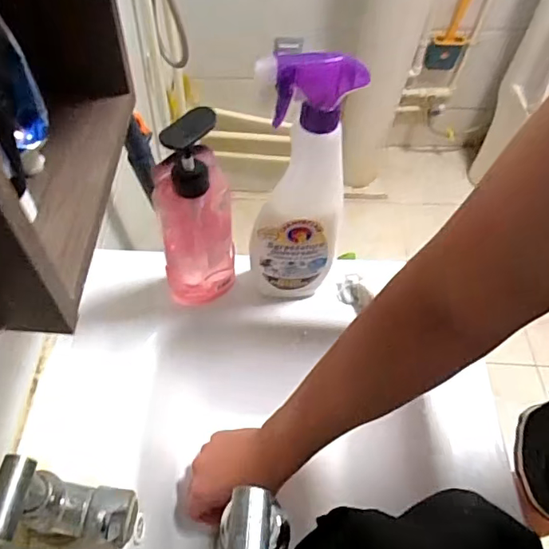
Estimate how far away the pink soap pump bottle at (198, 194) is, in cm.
52.5
